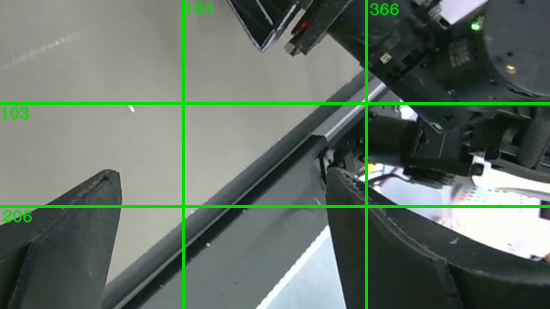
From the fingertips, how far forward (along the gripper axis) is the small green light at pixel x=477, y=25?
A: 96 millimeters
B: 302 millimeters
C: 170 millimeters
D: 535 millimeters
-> A
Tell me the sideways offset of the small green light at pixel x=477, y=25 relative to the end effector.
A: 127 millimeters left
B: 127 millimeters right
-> B
